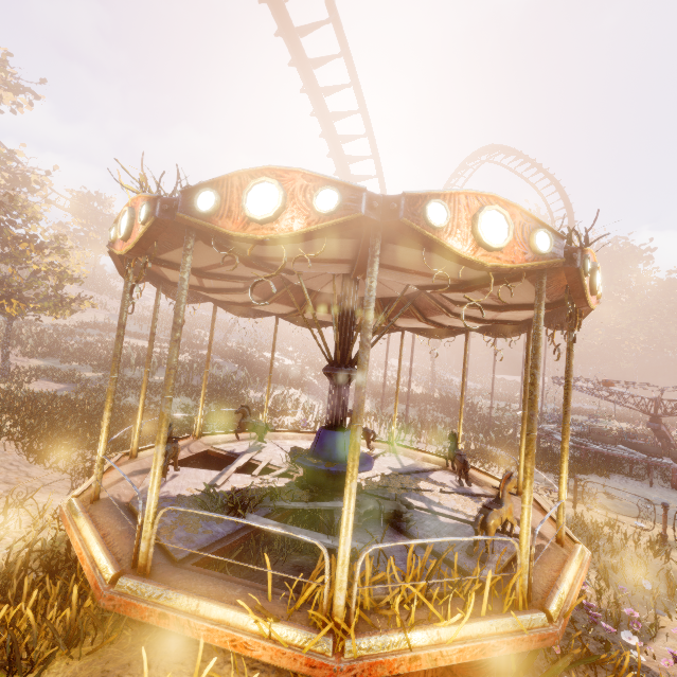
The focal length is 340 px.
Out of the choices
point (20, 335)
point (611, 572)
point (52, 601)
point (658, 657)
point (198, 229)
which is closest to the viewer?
point (198, 229)

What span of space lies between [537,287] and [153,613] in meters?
4.66

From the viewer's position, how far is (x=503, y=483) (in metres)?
4.55

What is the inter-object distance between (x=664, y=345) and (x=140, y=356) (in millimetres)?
105449

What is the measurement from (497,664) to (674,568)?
6.97 metres

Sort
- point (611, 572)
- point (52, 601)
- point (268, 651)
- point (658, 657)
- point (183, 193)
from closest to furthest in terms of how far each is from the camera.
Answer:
point (268, 651), point (183, 193), point (52, 601), point (658, 657), point (611, 572)

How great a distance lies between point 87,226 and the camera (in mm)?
43155

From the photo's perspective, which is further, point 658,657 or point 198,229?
point 658,657

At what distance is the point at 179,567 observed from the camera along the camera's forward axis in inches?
140

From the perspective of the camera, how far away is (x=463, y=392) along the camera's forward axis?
8.53 m

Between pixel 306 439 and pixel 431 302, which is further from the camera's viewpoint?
pixel 306 439

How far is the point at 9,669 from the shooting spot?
9.62 feet

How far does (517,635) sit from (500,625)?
15 cm

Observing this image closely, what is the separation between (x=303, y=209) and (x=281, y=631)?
3.40m

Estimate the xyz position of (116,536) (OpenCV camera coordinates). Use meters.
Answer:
(-2.47, 2.20, 3.77)

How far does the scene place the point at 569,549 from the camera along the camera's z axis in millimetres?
4612

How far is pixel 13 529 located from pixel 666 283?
108 m

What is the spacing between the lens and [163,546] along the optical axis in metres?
3.87

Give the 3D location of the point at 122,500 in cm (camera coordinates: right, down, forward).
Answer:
(-307, 230, 481)

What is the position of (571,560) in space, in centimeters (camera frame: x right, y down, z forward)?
(285, 272, 415)

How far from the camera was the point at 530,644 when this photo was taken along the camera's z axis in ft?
9.70

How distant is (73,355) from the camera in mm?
19809

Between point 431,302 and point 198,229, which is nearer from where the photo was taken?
point 198,229
